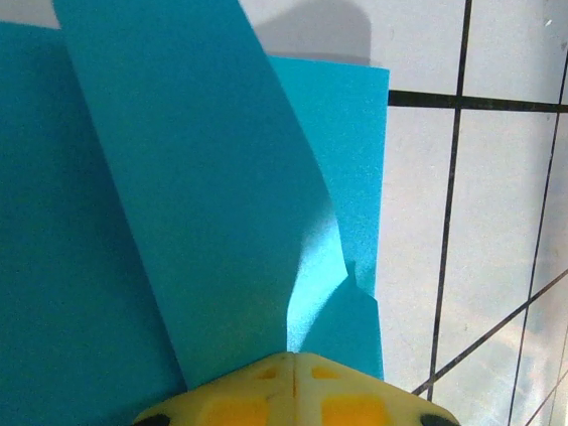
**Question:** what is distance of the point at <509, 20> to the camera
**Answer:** Estimated at 0.138 metres.

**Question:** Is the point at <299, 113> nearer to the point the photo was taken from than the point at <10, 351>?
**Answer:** no

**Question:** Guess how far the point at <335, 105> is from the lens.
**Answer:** Approximately 0.086 metres.

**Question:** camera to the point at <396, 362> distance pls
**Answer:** 0.127 metres, roughly.

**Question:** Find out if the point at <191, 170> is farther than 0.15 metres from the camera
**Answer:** no

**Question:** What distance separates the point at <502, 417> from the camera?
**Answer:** I'd estimate 0.217 metres.

